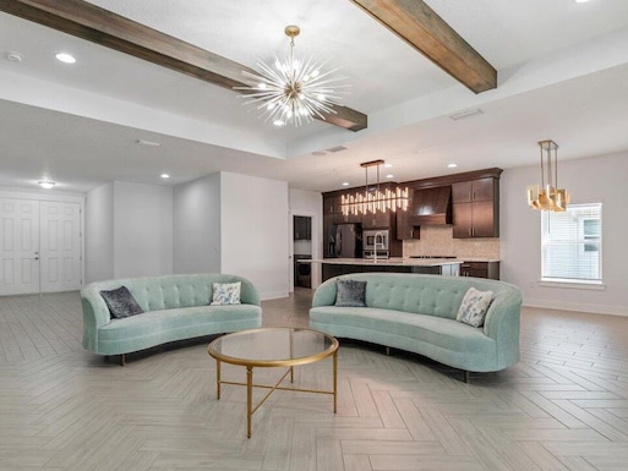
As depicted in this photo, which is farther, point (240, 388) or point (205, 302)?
point (205, 302)

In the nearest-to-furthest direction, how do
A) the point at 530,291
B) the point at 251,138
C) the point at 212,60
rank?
the point at 212,60
the point at 251,138
the point at 530,291

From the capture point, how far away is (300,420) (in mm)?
2590

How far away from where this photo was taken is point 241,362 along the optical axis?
2462 millimetres

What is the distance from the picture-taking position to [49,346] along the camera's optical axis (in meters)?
4.33

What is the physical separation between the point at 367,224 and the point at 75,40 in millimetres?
7366

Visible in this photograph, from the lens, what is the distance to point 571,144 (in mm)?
5935

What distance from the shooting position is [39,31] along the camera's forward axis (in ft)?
10.0

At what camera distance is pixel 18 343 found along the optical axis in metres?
4.50

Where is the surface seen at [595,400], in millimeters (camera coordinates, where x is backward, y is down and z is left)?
(-2972, 1285, -2181)

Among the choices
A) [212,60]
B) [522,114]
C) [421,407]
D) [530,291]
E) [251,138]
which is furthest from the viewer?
[530,291]

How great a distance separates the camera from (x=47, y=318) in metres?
6.01

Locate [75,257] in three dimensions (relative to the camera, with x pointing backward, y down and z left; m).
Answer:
(-9.74, 0.59, 6.32)

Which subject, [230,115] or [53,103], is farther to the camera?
[230,115]

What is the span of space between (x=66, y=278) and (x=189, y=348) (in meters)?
7.22

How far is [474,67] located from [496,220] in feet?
16.2

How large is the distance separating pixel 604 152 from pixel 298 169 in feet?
17.1

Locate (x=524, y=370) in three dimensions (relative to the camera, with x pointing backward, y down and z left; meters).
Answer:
(-3.66, 1.30, -2.02)

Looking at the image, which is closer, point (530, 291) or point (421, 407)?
point (421, 407)

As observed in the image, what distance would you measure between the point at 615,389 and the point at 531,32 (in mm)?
3064

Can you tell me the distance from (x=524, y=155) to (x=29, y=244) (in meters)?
11.0

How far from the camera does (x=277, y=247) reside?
27.9ft

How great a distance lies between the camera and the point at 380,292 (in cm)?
470
